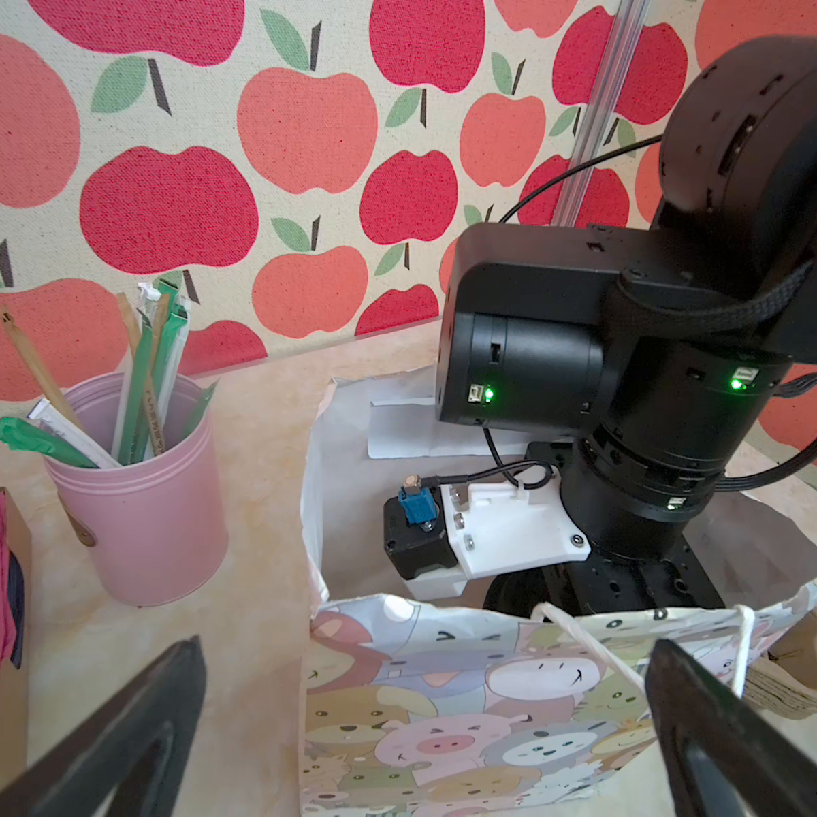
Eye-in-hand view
Input: What's the approach distance from the fingertips to the blue connector at x=417, y=500?
Options: 7.0 centimeters | 4.7 centimeters | 16.1 centimeters | 10.7 centimeters
Output: 10.7 centimeters
